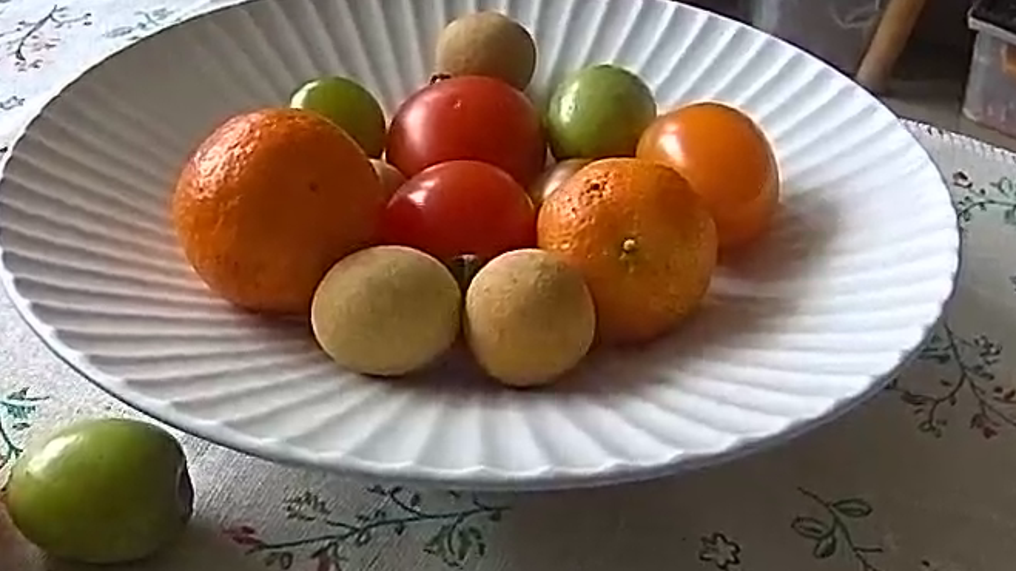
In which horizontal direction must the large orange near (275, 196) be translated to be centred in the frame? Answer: Right
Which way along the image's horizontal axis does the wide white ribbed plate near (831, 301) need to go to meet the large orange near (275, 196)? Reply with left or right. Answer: Left
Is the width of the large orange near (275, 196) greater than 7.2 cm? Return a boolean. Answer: False
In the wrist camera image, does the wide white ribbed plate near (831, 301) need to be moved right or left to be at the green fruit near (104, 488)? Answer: Left
